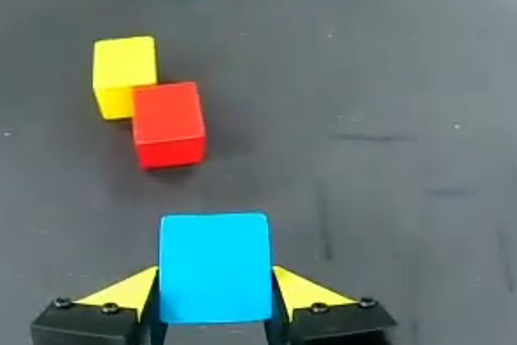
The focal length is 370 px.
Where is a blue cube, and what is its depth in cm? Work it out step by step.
Position in the image: (214, 256)
Endpoints: (160, 268), (270, 268)
Span in pixels = 270 - 160 = 110 px
Real span ≈ 3.0 cm
Distance = focal length × real span / span in pixels = 370 × 3.0 / 110 = 10.1 cm
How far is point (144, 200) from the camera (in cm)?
17.3
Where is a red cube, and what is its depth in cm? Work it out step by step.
Position in the image: (169, 125)
Endpoints: (134, 128), (204, 121)
Span in pixels = √((204 - 134)² + (128 - 121)²) = 70 px
Real span ≈ 3.1 cm
Distance = focal length × real span / span in pixels = 370 × 3.1 / 70 = 16.4 cm
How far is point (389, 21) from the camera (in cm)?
25.4
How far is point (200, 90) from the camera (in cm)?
20.5
